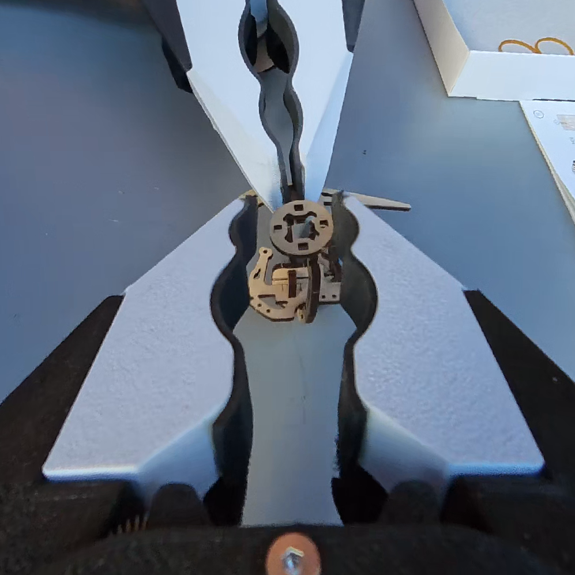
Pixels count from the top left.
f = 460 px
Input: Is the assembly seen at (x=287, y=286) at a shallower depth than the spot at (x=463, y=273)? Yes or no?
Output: yes
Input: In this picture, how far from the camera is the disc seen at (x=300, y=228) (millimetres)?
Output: About 159 mm.
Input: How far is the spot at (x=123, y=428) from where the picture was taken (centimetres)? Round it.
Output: 7 cm from the camera.
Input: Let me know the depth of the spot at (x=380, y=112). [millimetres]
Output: It's about 263 mm away.
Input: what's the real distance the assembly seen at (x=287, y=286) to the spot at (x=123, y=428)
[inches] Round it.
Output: Close to 4 in.
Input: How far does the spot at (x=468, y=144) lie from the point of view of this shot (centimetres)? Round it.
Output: Somewhere near 26 cm.
